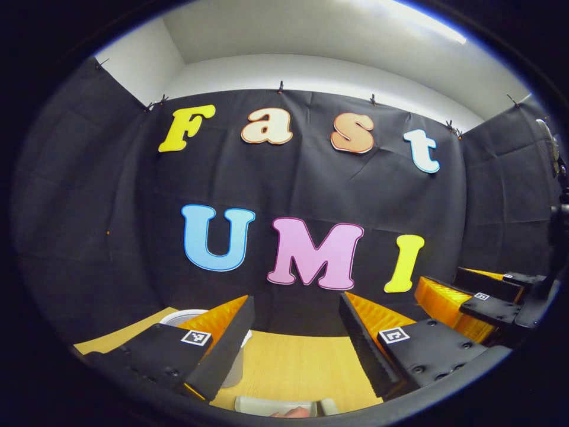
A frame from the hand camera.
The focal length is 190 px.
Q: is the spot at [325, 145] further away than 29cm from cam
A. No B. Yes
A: B
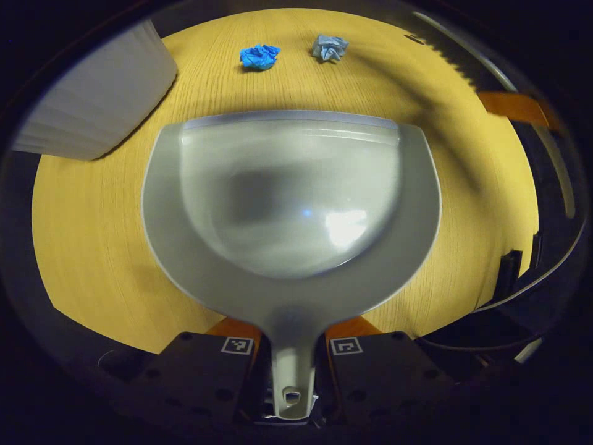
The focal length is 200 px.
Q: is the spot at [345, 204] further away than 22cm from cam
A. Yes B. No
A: B
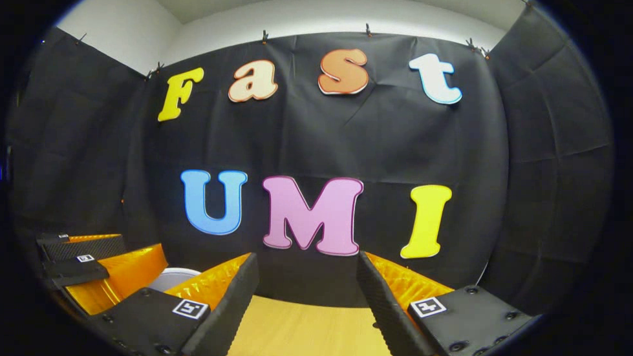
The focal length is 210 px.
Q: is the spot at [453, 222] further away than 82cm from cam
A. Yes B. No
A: B
